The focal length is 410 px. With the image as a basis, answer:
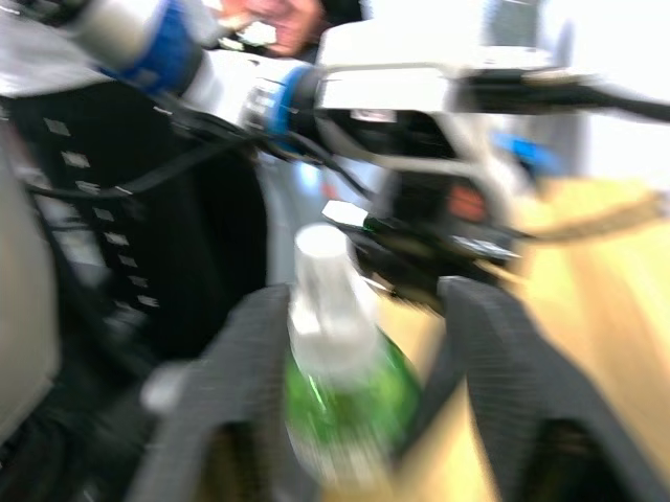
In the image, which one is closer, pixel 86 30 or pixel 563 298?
pixel 86 30

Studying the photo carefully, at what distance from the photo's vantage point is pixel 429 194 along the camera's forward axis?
156mm

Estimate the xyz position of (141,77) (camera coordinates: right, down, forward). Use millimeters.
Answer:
(-118, -108, 249)

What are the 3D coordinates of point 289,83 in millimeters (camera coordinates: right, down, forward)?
(-30, -115, 274)

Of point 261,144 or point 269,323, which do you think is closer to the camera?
point 269,323

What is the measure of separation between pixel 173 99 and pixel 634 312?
0.402 metres

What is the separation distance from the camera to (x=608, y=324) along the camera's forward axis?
0.338m

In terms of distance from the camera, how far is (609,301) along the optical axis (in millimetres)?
357

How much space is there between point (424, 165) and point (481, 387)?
8.9 centimetres

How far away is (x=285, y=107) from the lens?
0.902 feet

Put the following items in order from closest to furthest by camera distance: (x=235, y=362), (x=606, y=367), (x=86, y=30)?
(x=235, y=362) < (x=86, y=30) < (x=606, y=367)

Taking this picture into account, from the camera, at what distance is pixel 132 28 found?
0.229m

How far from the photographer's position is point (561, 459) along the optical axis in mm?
62

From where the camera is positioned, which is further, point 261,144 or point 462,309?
point 261,144

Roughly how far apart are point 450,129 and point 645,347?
295mm

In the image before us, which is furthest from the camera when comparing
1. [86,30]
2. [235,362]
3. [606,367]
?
[606,367]

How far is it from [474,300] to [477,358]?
1.2 cm

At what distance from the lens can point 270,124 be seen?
0.281 metres

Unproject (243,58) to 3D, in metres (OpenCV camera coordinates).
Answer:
(-0.066, -0.143, 0.297)

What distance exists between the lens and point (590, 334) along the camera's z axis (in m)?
0.335

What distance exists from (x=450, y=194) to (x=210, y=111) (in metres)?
0.200

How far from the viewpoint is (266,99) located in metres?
0.279
